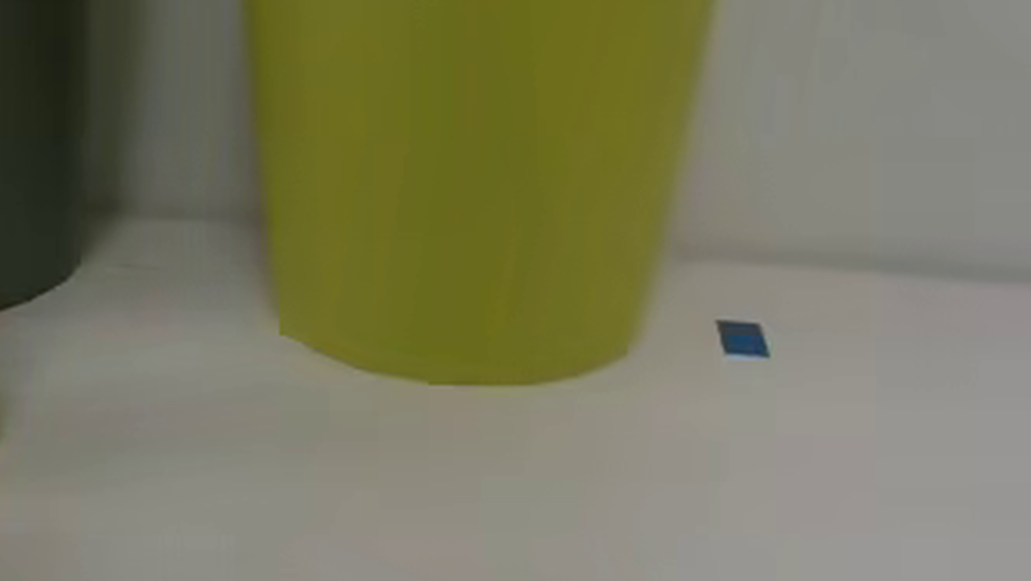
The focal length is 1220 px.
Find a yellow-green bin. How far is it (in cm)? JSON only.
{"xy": [476, 7], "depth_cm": 39.2}
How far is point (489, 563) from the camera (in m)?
0.349
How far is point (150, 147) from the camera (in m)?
0.607
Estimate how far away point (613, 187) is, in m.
0.437
